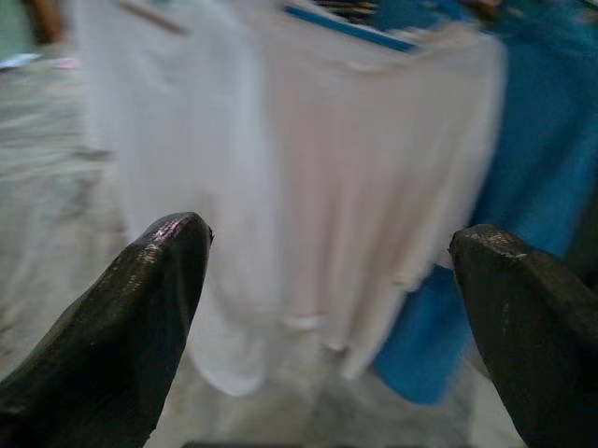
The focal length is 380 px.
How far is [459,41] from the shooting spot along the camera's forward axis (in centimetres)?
34.6

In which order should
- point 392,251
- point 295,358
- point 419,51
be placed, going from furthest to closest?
1. point 295,358
2. point 392,251
3. point 419,51

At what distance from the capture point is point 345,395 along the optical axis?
0.833 m

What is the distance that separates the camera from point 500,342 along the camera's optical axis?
0.264 ft

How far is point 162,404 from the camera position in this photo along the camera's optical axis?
3.02 inches

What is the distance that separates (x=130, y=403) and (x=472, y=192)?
0.424m

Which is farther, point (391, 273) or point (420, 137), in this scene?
point (391, 273)

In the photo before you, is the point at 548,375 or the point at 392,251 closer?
the point at 548,375

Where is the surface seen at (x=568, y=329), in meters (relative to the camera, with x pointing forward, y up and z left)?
(0.062, -0.018, -0.044)

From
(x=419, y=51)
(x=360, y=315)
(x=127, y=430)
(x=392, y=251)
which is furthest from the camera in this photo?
(x=360, y=315)

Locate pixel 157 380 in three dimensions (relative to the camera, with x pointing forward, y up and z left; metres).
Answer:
(0.073, -0.031, 0.027)

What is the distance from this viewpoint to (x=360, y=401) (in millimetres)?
827

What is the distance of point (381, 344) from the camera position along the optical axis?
710 millimetres

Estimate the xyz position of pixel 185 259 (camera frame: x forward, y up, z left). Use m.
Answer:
(0.084, -0.009, 0.025)

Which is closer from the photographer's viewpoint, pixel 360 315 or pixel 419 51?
pixel 419 51

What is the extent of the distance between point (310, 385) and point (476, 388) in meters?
0.380

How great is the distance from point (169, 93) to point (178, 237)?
15.20 inches

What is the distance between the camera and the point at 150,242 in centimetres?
7.9

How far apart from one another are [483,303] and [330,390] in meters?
0.831

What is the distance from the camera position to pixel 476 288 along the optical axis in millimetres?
90

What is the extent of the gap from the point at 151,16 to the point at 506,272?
0.430m

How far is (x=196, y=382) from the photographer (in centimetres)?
82.5

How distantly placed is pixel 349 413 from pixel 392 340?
0.824 feet
